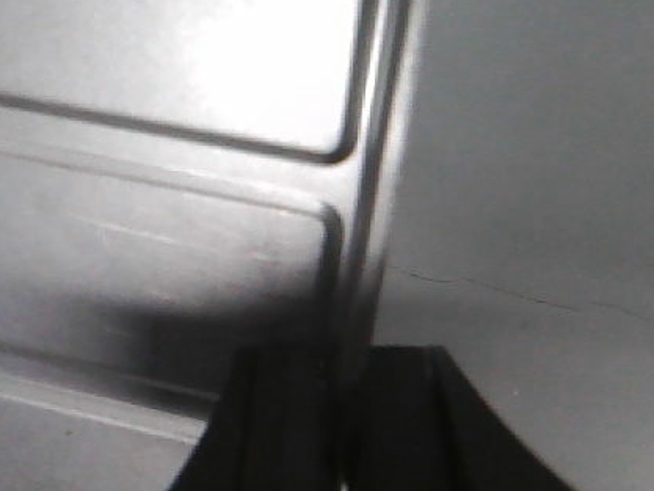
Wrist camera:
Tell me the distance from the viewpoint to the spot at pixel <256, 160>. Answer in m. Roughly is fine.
0.12 metres

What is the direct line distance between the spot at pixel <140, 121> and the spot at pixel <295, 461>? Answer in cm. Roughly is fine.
6 centimetres

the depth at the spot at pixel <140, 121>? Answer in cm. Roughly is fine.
12 centimetres

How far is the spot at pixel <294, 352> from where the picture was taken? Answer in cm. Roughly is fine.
11 centimetres

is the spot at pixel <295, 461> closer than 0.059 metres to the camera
nope

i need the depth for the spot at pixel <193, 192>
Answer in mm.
118 millimetres

